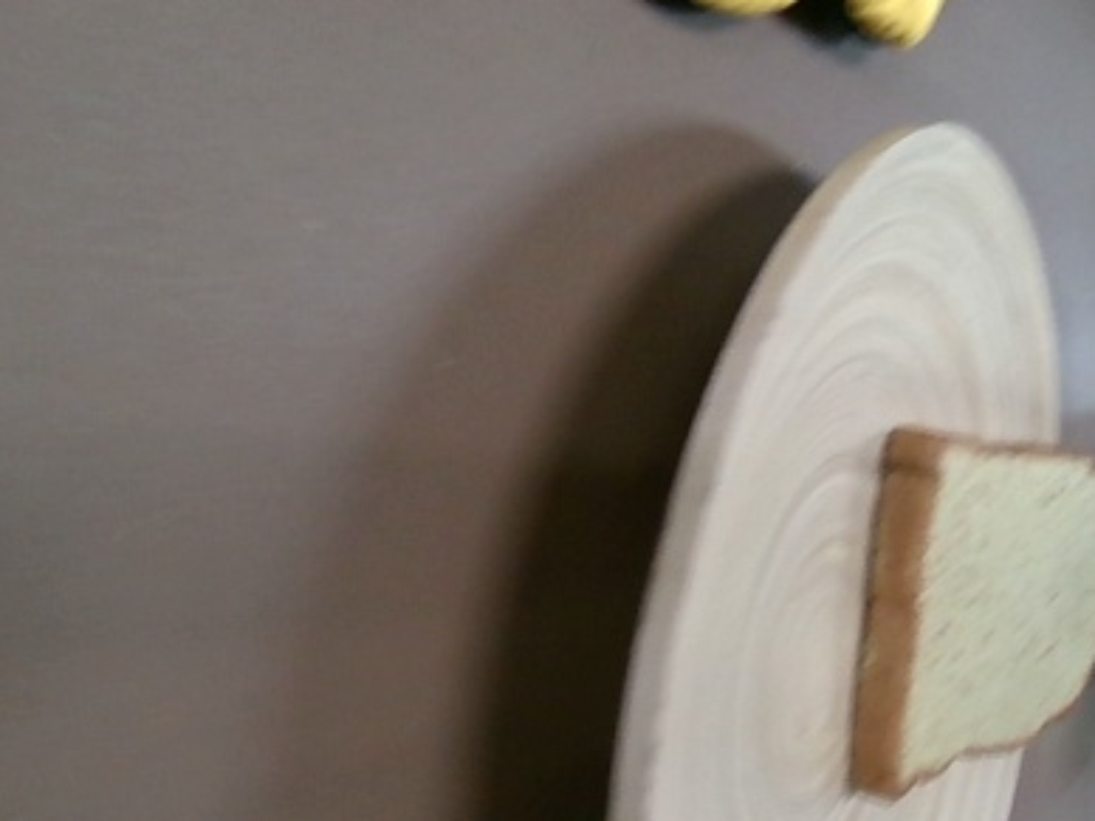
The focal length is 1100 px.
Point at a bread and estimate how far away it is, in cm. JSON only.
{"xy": [997, 537], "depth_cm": 32.2}
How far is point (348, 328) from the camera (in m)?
0.169
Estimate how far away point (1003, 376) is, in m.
0.376
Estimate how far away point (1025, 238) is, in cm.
35.2
